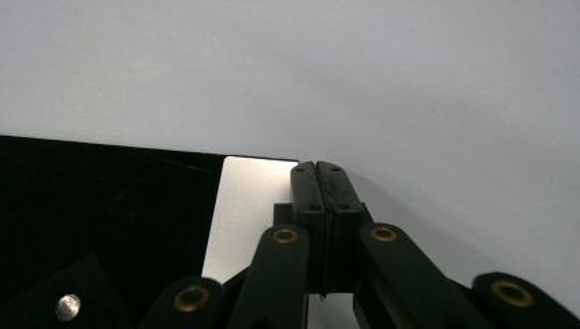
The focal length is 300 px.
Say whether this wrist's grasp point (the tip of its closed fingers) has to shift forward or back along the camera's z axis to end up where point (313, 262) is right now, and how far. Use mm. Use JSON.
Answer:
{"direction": "back", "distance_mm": 36}

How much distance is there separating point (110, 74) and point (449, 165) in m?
0.156

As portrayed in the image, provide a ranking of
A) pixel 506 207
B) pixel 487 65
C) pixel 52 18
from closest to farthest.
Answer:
pixel 506 207, pixel 487 65, pixel 52 18

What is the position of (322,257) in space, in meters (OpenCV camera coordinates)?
(0.008, 0.024, 0.077)

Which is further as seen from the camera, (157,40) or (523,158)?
(157,40)

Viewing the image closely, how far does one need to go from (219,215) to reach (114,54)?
0.321ft

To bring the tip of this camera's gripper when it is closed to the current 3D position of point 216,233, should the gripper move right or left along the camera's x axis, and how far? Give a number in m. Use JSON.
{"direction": "left", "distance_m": 0.037}

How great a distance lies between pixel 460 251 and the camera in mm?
108

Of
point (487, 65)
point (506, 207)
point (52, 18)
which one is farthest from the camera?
point (52, 18)

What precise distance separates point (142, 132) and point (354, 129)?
0.300ft

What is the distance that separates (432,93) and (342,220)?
0.085 m

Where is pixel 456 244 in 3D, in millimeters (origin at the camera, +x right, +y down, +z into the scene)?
(61, 29, 108)

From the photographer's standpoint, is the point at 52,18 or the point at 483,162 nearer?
the point at 483,162

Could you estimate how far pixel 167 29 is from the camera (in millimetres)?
147

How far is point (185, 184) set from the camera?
118 mm

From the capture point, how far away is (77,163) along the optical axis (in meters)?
0.123

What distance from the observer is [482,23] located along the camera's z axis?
14.0cm

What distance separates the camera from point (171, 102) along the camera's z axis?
0.438 feet

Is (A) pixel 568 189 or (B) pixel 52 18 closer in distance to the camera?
(A) pixel 568 189

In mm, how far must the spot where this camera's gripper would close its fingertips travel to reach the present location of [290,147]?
20

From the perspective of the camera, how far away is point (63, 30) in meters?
0.150

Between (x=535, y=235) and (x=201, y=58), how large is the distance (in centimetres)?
15.6

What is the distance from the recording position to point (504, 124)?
12.3 centimetres

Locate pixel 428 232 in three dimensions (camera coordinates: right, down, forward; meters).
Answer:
(0.052, 0.025, 0.110)

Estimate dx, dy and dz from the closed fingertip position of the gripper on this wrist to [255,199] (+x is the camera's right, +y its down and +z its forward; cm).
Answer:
(-2.2, 0.7, 0.5)

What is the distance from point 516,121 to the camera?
12.3cm

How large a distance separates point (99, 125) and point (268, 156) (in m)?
0.078
